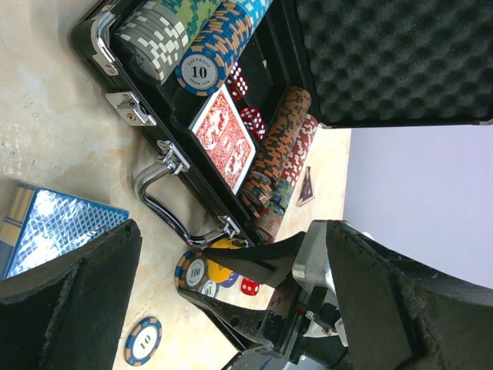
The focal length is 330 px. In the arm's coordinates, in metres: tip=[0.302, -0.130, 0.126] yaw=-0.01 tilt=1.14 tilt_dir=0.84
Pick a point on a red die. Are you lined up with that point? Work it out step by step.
Red die: pixel (250, 115)
Going straight down, the gripper lands at: (103, 205)
Offset right in the image ≈ 0.170 m
Offset up in the image ≈ 0.067 m
Image right, in the arm's axes = (cos(yaw), sin(yaw)) = (cos(-0.01), sin(-0.01)) = (1.000, -0.010)
Image up, in the arm's axes = (-sin(yaw), cos(yaw)) = (0.010, 1.000)
Move = offset right · image right + offset up · image up = 0.170 · (1.000, -0.010) + 0.067 · (0.010, 1.000) = (0.171, 0.065) m
New position = tip + move = (0.302, -0.130) + (0.171, 0.065) = (0.473, -0.065) m
Length of the move = √(0.171² + 0.065²) = 0.183 m
Lined up (within 0.02 m)? 0.183 ≥ 0.02, so no
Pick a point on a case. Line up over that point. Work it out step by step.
Case: pixel (398, 62)
Going straight down, the gripper lands at: (103, 205)
Offset right in the image ≈ 0.294 m
Offset up in the image ≈ 0.129 m
Image right, in the arm's axes = (cos(yaw), sin(yaw)) = (cos(-0.01), sin(-0.01)) = (1.000, -0.010)
Image up, in the arm's axes = (-sin(yaw), cos(yaw)) = (0.010, 1.000)
Move = offset right · image right + offset up · image up = 0.294 · (1.000, -0.010) + 0.129 · (0.010, 1.000) = (0.295, 0.126) m
New position = tip + move = (0.302, -0.130) + (0.295, 0.126) = (0.597, -0.004) m
Length of the move = √(0.295² + 0.126²) = 0.321 m
Already lined up (within 0.02 m)? 0.321 ≥ 0.02, so no
